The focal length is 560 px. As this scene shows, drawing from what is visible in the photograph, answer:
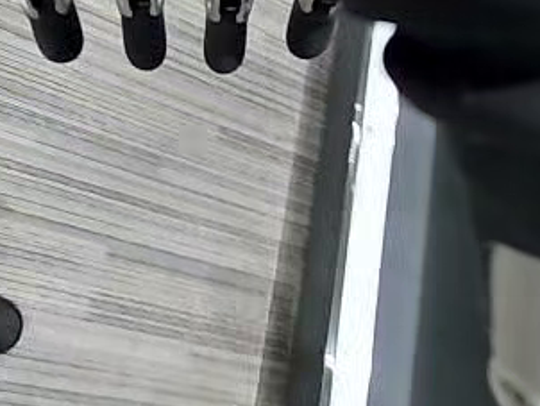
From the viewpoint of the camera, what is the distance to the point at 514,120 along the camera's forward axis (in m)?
0.050

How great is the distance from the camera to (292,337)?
71.9 centimetres

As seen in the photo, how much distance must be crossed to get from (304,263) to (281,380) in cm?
14.8

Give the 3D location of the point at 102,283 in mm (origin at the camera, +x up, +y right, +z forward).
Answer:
(-88, -184, 600)

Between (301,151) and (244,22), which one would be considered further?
(301,151)

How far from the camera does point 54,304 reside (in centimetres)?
57.1

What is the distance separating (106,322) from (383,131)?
373mm

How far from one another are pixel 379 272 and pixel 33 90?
0.421m

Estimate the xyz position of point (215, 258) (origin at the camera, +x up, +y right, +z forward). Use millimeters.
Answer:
(-67, -67, 676)

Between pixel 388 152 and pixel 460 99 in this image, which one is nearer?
pixel 460 99

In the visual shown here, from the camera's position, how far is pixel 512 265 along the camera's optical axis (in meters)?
0.059

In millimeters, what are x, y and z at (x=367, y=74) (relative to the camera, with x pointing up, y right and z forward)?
(151, 112, 655)

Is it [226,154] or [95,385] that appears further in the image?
[226,154]

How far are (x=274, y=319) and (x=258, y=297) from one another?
0.036m

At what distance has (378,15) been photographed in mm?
61

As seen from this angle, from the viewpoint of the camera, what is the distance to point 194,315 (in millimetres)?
653

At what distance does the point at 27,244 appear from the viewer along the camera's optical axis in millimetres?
563

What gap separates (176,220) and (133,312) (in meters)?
0.116

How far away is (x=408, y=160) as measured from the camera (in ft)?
2.118

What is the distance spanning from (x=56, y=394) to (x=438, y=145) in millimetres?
506

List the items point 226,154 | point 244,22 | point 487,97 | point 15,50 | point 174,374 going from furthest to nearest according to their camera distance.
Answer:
point 226,154, point 174,374, point 15,50, point 244,22, point 487,97

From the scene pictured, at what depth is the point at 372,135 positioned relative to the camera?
2.075 feet

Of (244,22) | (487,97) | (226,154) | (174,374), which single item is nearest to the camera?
(487,97)
